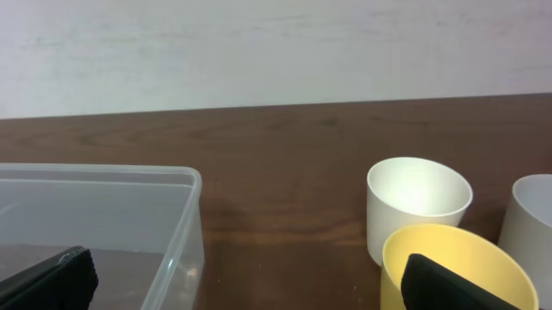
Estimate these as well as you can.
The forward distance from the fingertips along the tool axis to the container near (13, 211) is 7.7 in.
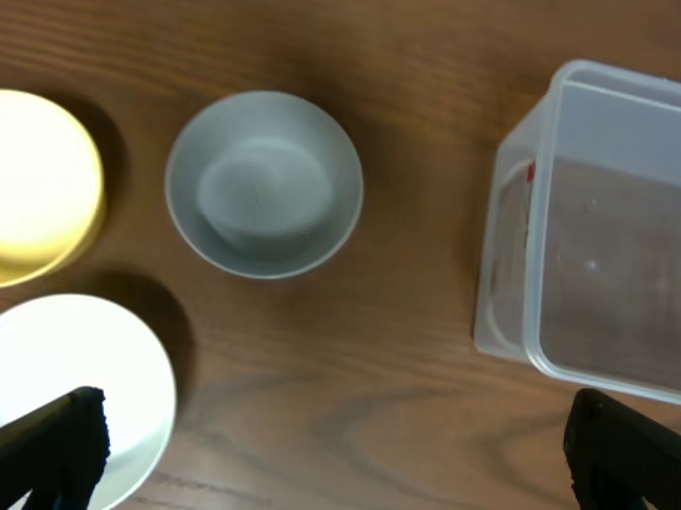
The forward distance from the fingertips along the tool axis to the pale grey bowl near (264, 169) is 10.3 in.
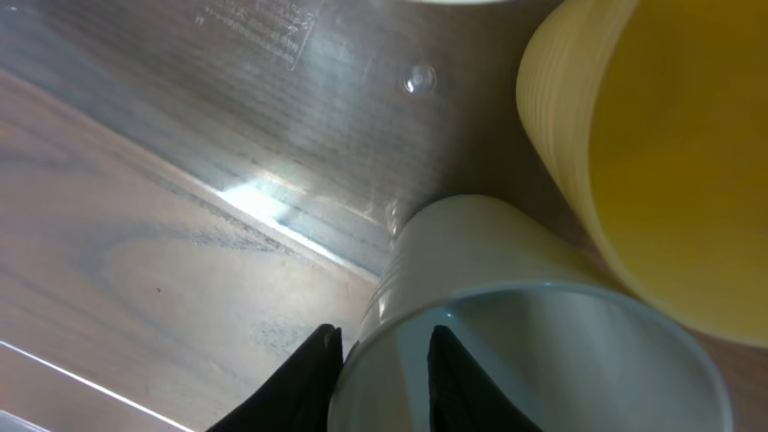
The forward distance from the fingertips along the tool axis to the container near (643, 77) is 2.6 in.
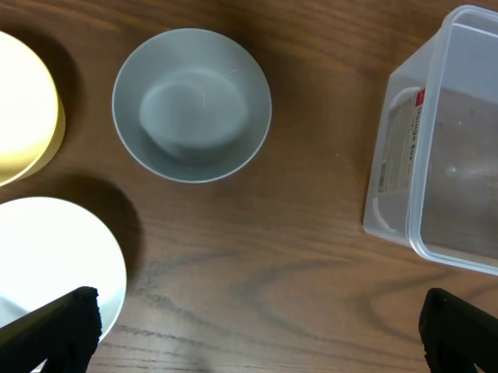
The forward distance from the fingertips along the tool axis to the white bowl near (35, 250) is 5.9 in.
